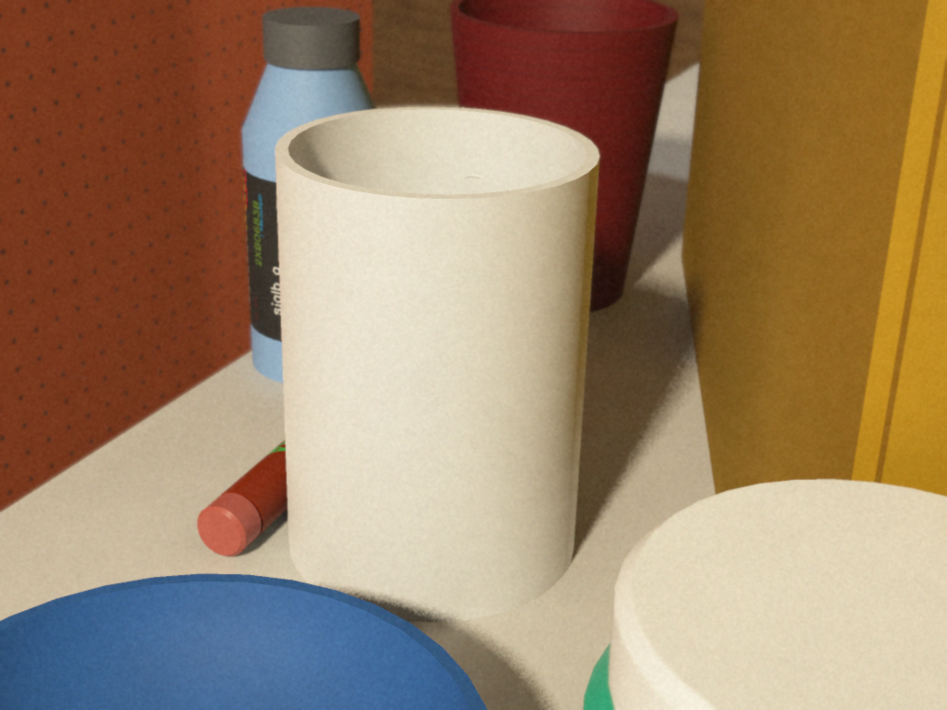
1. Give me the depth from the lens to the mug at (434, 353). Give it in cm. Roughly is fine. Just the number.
31
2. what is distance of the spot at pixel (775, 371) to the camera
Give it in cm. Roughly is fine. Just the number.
30
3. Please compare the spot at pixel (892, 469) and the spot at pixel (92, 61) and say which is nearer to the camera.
spot at pixel (892, 469)
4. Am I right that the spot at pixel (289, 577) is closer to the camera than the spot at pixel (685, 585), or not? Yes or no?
No
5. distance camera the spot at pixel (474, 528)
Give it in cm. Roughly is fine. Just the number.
33
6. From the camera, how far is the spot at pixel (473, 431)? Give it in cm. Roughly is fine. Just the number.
32
